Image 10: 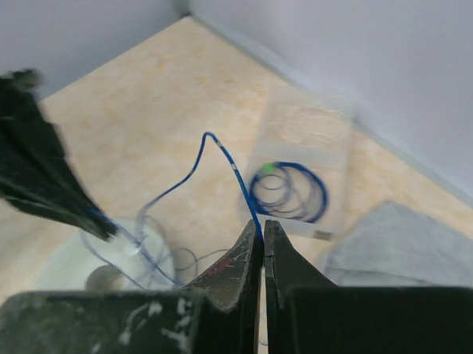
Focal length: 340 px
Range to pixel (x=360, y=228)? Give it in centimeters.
54.3 cm

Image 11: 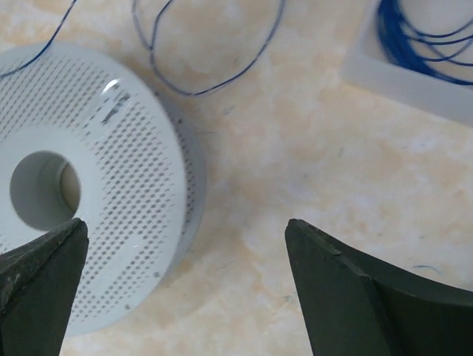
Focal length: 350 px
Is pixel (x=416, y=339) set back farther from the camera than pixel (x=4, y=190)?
No

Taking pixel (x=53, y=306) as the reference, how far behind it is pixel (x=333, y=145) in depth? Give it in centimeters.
16.4 cm

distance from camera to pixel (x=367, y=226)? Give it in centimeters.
26.9 cm

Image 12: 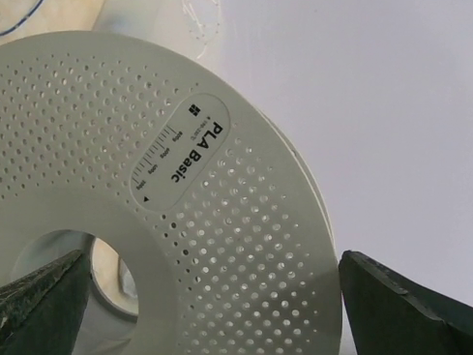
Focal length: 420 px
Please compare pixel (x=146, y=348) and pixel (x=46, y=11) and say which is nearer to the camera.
Pixel (x=146, y=348)

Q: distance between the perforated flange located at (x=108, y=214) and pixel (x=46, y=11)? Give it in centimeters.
22.1 cm

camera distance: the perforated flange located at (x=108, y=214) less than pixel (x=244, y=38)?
Yes

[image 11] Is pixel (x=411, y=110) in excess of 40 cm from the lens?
No

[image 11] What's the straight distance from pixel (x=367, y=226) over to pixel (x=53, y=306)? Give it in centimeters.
22.6 cm

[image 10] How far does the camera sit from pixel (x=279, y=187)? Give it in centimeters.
62.5 cm

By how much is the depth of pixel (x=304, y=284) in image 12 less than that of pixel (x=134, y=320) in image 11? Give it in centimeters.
15.0 cm

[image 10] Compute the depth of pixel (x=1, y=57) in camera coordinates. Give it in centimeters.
74.5 cm

